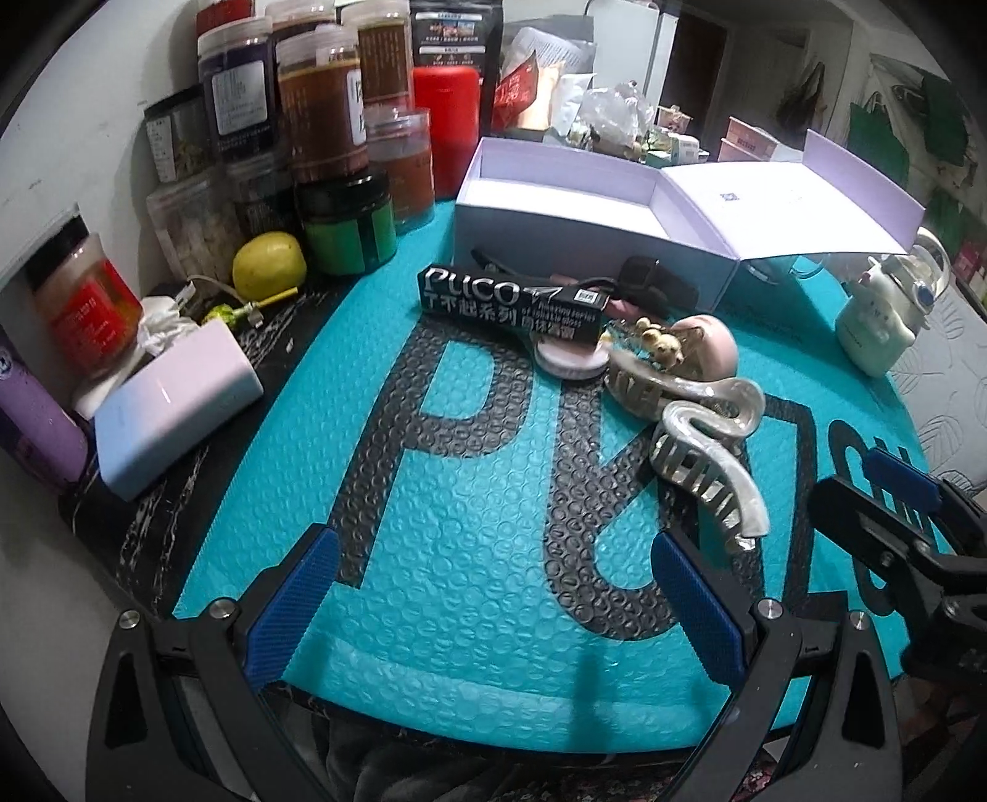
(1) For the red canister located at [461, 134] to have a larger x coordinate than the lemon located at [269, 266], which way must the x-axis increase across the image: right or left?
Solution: right
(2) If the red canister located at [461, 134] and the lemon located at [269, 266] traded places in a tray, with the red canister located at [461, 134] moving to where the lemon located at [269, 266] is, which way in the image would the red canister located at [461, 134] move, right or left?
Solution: left
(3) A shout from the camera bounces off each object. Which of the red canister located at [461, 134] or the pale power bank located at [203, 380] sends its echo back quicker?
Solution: the pale power bank
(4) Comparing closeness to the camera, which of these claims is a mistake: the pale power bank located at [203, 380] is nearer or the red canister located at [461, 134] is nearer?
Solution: the red canister is nearer
